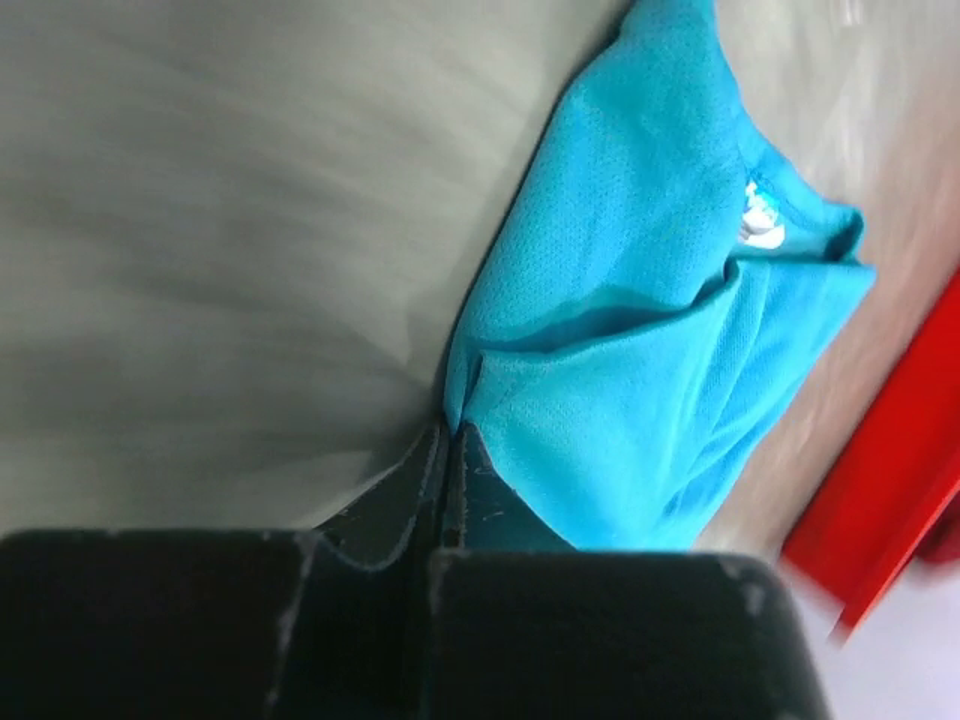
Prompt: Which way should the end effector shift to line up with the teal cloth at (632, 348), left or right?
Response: Right

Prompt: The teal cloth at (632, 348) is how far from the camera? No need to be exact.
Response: 16 centimetres

